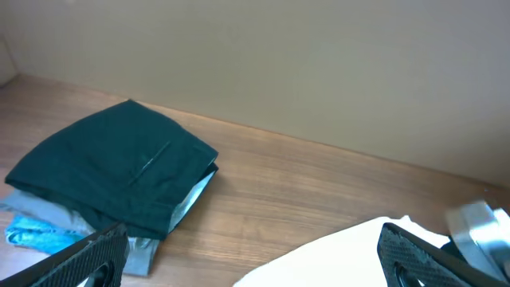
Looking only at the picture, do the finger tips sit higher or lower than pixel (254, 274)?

Higher.

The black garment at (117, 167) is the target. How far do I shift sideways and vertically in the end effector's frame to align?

Left by 24.8 cm and down by 16.9 cm.

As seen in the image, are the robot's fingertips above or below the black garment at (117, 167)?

Below.

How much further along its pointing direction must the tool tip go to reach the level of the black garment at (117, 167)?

32.4 cm.

